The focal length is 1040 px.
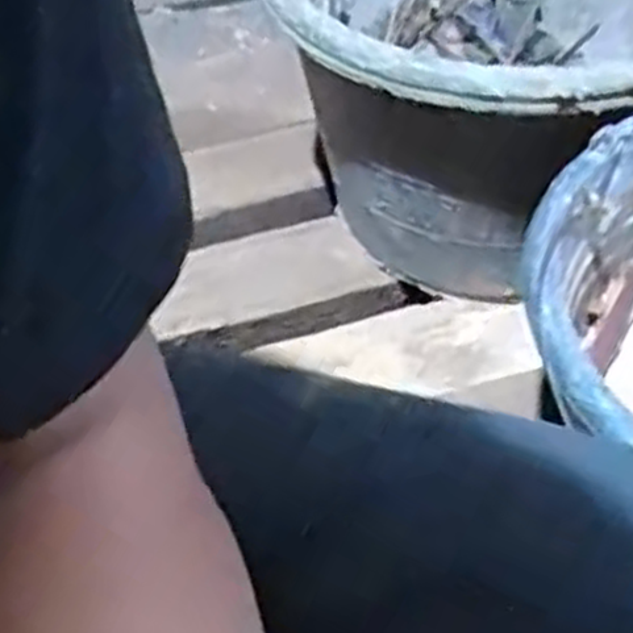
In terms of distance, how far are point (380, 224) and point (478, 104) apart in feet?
0.574

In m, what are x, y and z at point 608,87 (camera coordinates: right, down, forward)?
(0.133, -0.105, 0.478)

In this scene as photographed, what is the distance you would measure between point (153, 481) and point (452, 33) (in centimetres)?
51.3

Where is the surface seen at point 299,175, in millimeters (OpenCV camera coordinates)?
(-12, -100, 740)

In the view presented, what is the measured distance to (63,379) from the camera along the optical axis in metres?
0.248

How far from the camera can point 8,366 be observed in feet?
0.783

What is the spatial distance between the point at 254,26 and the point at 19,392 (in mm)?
878

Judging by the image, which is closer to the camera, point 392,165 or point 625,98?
point 625,98

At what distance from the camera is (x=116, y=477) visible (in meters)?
0.260

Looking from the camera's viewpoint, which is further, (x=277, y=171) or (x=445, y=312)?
(x=277, y=171)

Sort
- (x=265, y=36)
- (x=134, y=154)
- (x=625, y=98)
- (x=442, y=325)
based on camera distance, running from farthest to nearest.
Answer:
(x=265, y=36) > (x=442, y=325) > (x=625, y=98) > (x=134, y=154)

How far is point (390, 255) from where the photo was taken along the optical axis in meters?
0.692

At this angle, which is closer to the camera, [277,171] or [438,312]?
[438,312]

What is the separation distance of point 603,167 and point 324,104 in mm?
175

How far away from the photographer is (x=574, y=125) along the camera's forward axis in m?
0.486

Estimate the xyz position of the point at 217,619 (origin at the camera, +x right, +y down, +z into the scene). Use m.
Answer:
(-0.026, 0.078, 0.269)

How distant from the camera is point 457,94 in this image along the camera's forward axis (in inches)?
19.10

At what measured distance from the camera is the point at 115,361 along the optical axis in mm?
257

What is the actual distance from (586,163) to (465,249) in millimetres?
131

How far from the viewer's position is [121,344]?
25.7 cm

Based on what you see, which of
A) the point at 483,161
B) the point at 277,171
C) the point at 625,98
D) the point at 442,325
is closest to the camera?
the point at 625,98

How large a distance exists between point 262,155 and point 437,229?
0.654ft

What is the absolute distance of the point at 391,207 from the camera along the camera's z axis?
0.621 meters
